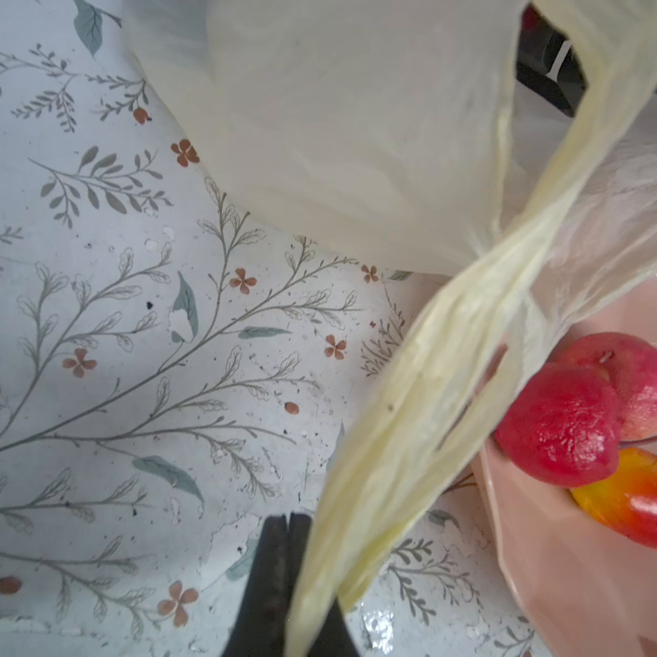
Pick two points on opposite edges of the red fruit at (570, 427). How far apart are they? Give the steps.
True size ≈ 5.8 cm
Edge pixels: (535, 477), (604, 380)
Size in the image = sqrt((604 - 535)^2 + (477 - 380)^2) = 119 px
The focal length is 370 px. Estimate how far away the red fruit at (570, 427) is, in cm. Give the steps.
Depth = focal length * true size / size in the image = 370 * 5.8 / 119 = 18.0 cm
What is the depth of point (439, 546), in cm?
19.7
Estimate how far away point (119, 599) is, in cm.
14.8
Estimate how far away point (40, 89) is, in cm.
19.7
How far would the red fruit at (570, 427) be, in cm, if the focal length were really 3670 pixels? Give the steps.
Depth = focal length * true size / size in the image = 3670 * 5.8 / 119 = 178.9 cm
